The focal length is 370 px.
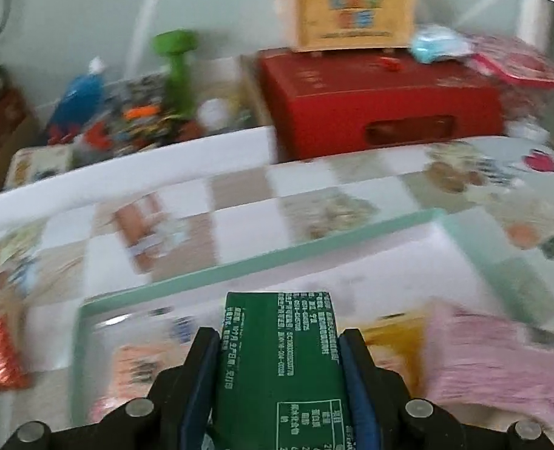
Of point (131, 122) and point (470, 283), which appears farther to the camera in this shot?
point (131, 122)

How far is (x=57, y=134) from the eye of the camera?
20.09 inches

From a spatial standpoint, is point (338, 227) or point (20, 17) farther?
point (20, 17)

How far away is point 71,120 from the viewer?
0.55 metres

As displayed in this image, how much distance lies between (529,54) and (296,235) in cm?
60.8

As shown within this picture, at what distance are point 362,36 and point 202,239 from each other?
17.39 inches

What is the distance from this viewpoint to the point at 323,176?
37.2 centimetres

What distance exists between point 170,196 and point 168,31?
0.38m

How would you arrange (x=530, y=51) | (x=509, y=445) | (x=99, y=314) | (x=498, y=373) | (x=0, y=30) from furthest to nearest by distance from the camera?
1. (x=530, y=51)
2. (x=0, y=30)
3. (x=99, y=314)
4. (x=498, y=373)
5. (x=509, y=445)

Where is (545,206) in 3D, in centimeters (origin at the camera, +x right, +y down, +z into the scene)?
(25.5, -2.0, 28.9)

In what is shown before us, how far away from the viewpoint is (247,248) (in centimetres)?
31.3

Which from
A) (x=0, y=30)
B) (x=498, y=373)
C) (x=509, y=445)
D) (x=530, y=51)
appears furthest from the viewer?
(x=530, y=51)

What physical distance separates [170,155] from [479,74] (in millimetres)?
491

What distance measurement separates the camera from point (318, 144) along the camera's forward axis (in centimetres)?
46.1

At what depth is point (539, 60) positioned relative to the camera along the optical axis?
517mm

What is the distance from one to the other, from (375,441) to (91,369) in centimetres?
23.0

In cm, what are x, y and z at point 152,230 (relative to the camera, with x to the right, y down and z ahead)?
(-11.6, 0.5, 33.3)

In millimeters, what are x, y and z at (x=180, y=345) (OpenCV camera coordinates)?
(-54, 67, 196)

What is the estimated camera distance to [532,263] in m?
0.26

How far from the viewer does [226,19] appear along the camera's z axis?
1.902 feet

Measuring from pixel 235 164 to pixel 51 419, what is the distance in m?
0.31

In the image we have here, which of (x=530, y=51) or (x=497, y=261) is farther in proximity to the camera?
(x=530, y=51)

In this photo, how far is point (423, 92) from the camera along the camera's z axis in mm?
462
